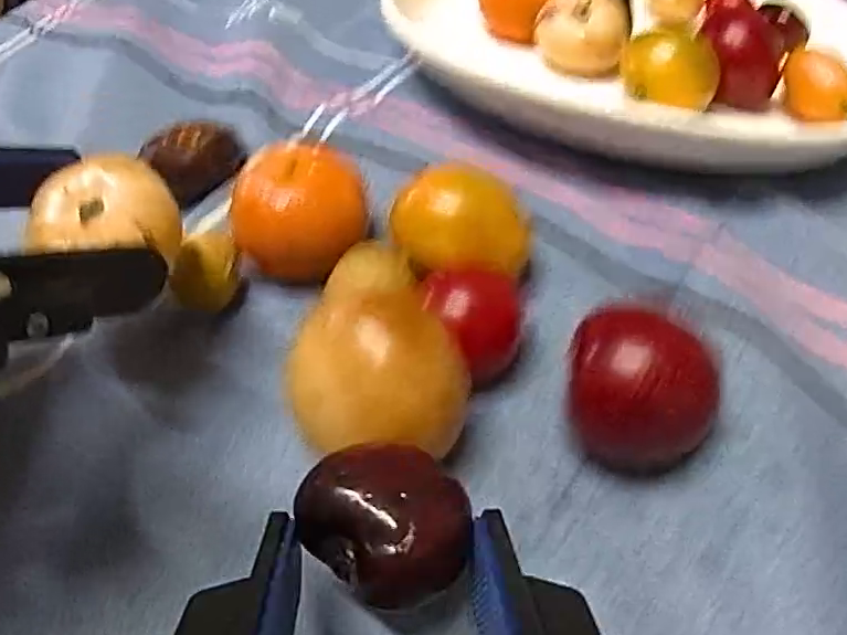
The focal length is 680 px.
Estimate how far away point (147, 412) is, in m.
0.182
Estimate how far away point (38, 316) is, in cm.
12.1
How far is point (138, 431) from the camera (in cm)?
17.8
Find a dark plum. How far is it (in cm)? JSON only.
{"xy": [385, 524], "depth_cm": 11.0}
